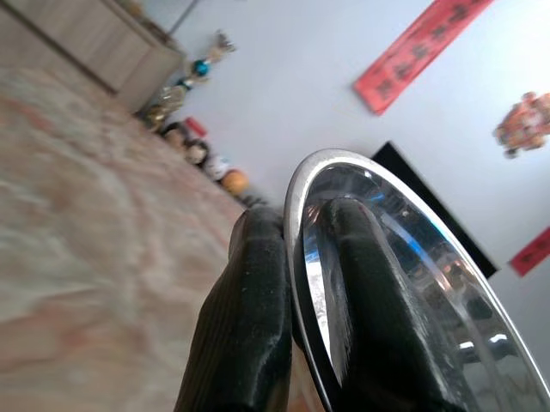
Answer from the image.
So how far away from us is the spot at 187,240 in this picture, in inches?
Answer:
The depth is 20.8 in.
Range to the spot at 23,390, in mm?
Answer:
About 206 mm from the camera.
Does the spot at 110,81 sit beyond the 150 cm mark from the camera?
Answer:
no
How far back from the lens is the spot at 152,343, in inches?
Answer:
It's roughly 12.2 in from the lens.
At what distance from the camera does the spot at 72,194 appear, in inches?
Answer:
About 15.5 in from the camera.
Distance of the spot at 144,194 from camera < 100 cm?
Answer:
yes
